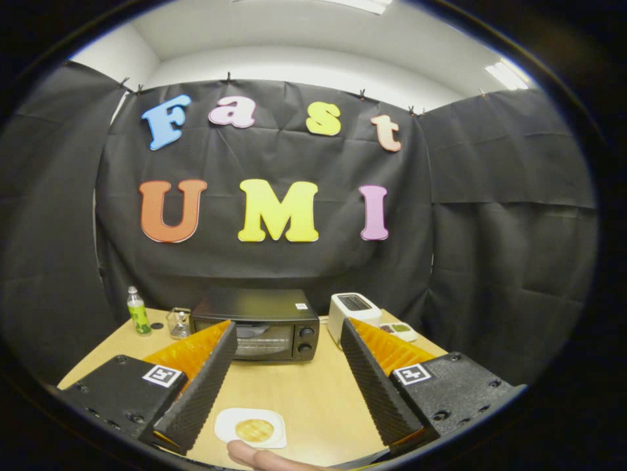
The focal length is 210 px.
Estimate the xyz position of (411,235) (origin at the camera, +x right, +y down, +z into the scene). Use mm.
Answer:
(543, -3, 1103)

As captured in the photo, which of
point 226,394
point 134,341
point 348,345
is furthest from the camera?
point 134,341

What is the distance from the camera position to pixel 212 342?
0.104 metres

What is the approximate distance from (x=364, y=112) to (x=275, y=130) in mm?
594

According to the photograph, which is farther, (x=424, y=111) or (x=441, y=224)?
(x=424, y=111)

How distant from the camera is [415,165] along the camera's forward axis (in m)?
1.134

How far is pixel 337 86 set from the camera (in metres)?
1.055

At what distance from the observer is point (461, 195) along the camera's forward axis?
95.3 cm

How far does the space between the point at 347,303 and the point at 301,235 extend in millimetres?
401

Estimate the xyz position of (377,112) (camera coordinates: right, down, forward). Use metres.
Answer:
(0.439, -0.905, 1.116)

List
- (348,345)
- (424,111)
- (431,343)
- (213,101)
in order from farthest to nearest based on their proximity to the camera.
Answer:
(424,111) → (213,101) → (431,343) → (348,345)

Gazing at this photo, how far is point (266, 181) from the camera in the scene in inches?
36.16

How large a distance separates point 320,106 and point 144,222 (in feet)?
3.736

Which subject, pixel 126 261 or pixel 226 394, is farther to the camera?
pixel 126 261

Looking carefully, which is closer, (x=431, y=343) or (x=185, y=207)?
(x=431, y=343)

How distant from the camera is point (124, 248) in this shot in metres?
0.666

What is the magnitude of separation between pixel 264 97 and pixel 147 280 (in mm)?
1205

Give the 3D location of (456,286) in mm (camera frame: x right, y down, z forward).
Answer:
(789, 301, 939)

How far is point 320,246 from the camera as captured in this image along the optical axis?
943 millimetres

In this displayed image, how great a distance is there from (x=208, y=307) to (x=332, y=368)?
0.401 m

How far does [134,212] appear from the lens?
2.286ft

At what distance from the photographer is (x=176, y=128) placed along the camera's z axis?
771 mm

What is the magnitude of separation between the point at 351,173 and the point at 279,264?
0.627 meters
